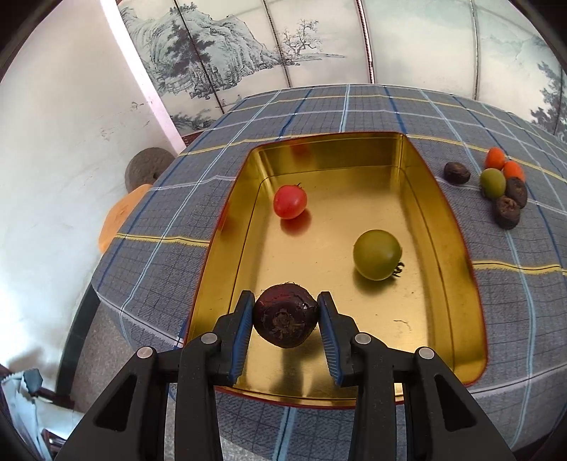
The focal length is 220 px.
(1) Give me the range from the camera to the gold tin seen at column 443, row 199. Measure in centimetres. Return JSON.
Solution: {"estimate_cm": 12.9}
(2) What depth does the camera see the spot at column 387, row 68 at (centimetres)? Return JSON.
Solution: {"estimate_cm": 61.3}
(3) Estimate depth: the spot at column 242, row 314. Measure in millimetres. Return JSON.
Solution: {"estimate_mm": 95}
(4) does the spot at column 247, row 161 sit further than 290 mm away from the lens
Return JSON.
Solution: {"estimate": false}
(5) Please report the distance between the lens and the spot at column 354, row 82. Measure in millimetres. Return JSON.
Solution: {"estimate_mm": 756}
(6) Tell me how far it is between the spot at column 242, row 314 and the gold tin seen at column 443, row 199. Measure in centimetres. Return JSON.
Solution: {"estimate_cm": 15.6}
